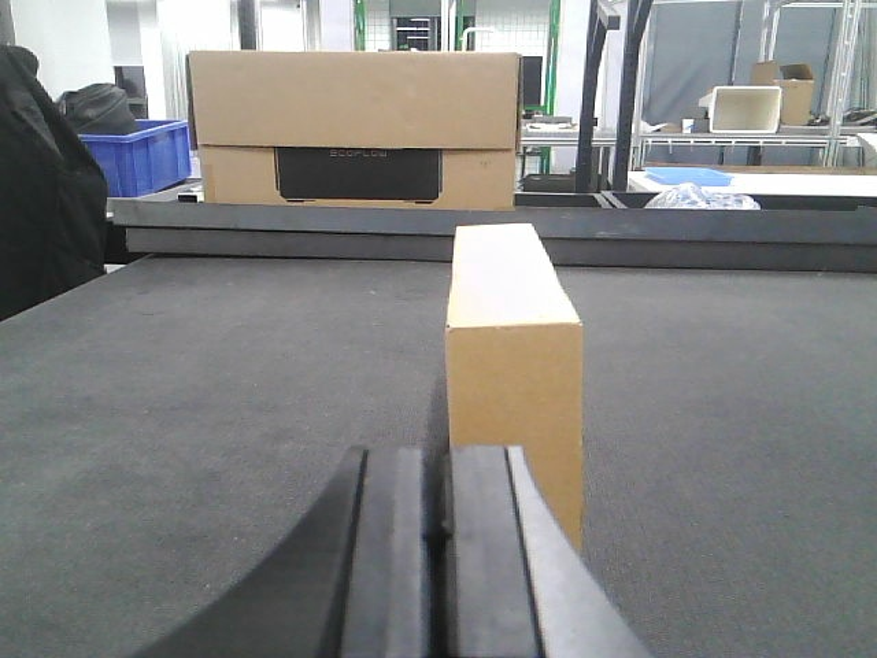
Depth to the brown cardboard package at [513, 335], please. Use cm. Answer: About 26.9 centimetres
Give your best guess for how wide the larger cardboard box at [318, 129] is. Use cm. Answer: About 20.9 centimetres
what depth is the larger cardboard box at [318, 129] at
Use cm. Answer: About 96.5 centimetres
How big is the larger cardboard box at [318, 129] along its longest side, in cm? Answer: About 45.5 centimetres
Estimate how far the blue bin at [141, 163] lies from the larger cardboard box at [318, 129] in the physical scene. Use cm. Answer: About 88.2 centimetres
